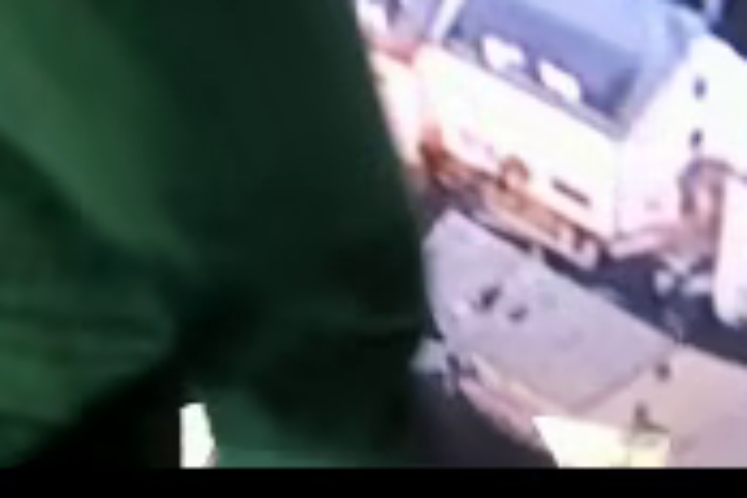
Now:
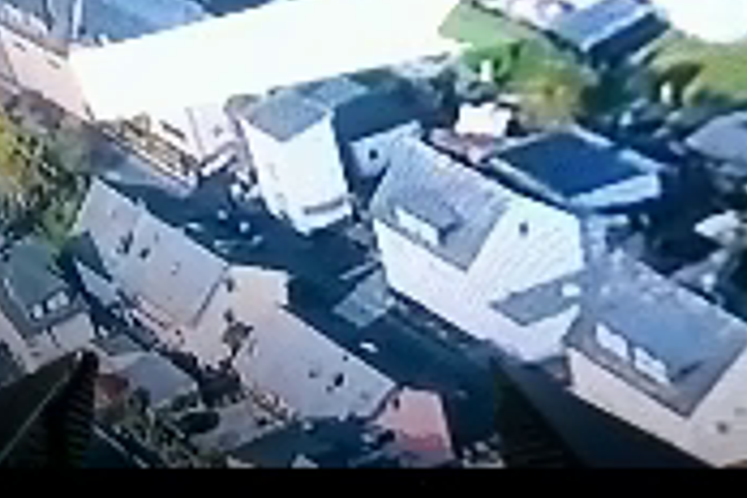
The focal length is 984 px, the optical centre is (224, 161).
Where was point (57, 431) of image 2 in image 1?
on the gripper
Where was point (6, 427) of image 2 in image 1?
on the gripper
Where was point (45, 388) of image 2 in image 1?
on the gripper
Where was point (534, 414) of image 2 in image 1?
on the gripper
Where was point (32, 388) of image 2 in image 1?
on the gripper
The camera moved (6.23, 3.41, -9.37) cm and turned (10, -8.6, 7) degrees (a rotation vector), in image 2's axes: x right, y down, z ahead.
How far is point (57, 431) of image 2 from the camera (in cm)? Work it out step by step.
Match in image 1: it moves with the camera, so can't triangulate
Depth by eye ≈ 14.7 cm
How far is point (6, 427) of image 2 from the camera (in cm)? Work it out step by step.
Match in image 1: it moves with the camera, so can't triangulate
Depth by eye ≈ 13.0 cm
